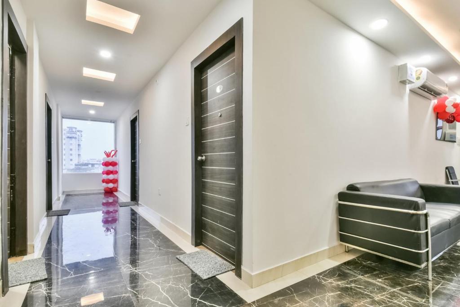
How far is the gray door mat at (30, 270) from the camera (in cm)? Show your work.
Edges: (8, 275), (46, 267)
Physical size: about 35.4 cm
Size in the image = sqrt((46 - 8)^2 + (275 - 267)^2) = 39 px
Focal length: about 230 px
Distance = focal length * physical size / size in the image = 230 * 35.4 / 39 = 208.8 cm
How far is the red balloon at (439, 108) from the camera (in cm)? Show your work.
Edges: (433, 107), (446, 107)
Physical size: about 23.9 cm
Size in the image = 446 - 433 = 13 px
Distance = focal length * physical size / size in the image = 230 * 23.9 / 13 = 422.8 cm
